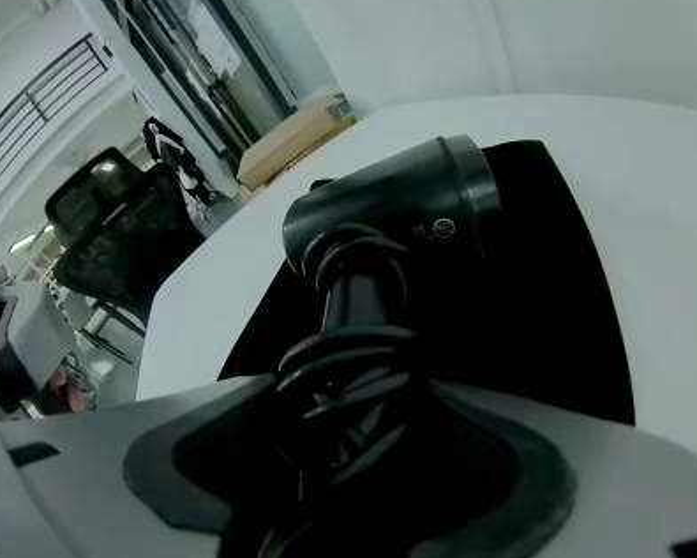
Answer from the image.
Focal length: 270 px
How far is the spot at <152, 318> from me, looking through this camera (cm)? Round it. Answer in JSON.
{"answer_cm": 38}
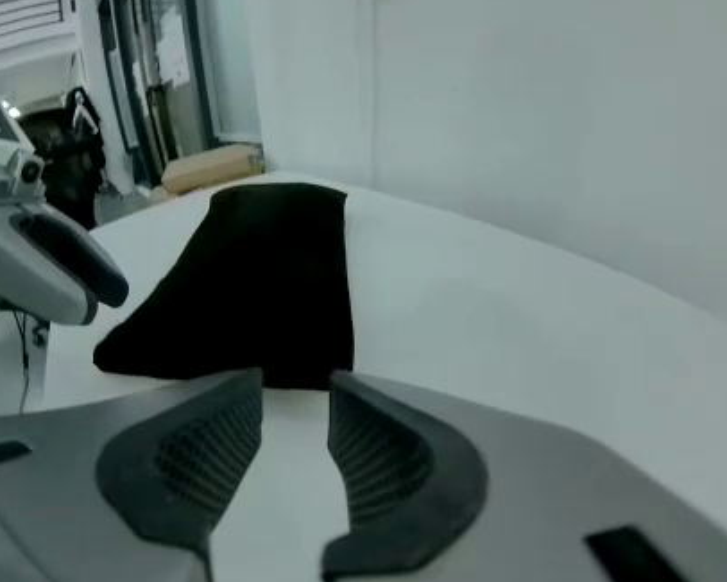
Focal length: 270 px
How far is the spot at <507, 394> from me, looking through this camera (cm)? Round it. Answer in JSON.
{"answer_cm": 23}
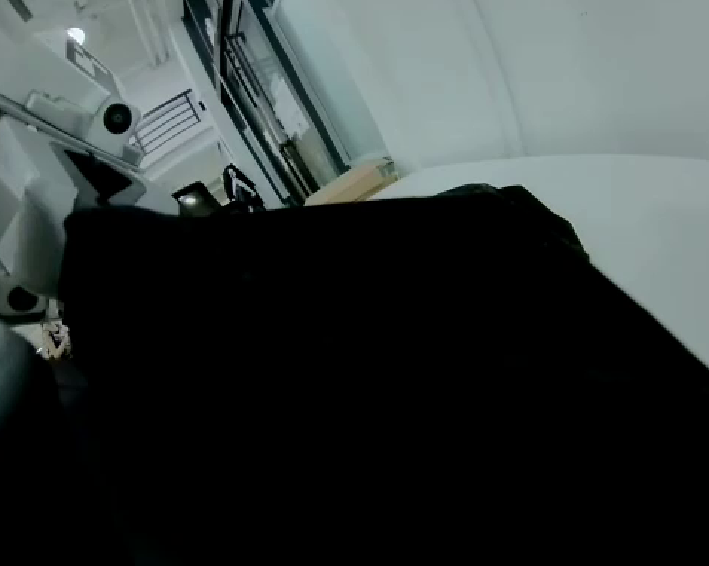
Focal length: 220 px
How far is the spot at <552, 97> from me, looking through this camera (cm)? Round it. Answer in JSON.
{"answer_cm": 20}
